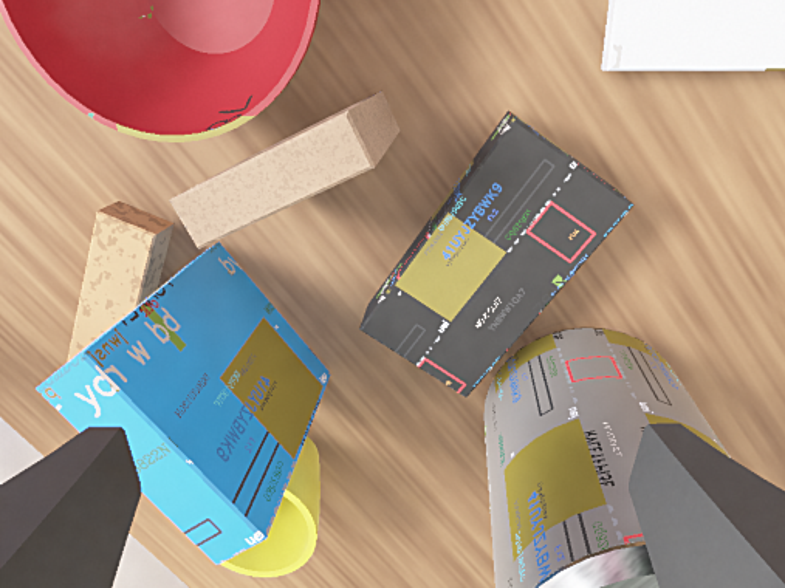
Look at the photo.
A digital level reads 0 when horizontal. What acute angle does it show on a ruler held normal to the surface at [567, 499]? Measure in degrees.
0
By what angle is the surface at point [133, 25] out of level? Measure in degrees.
50
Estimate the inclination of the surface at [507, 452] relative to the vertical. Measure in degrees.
0
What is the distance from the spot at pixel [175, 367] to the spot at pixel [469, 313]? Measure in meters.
0.092
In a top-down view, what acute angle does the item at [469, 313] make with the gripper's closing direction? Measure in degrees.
57
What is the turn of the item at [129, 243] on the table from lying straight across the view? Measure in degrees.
68
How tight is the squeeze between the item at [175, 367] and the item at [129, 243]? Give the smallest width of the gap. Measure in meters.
0.008
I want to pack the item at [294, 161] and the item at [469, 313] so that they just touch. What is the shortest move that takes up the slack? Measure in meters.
0.025
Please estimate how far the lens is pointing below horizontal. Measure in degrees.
67
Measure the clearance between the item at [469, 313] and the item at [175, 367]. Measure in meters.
0.031
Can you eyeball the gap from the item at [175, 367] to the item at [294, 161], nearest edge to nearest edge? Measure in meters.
0.029
